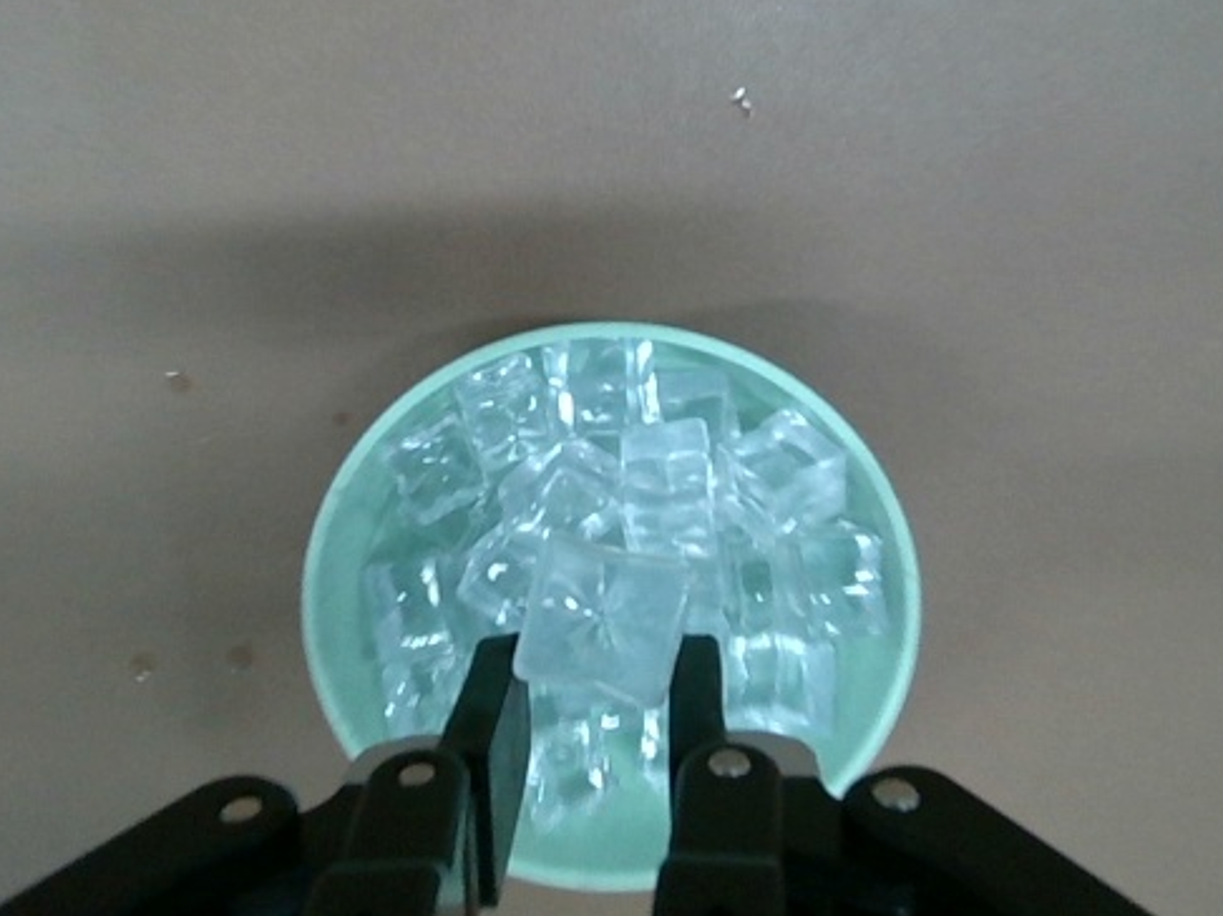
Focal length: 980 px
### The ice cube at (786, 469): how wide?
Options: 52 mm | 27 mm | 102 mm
27 mm

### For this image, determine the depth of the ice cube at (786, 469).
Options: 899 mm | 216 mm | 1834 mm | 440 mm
216 mm

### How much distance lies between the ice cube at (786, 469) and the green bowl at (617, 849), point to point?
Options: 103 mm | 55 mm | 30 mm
103 mm

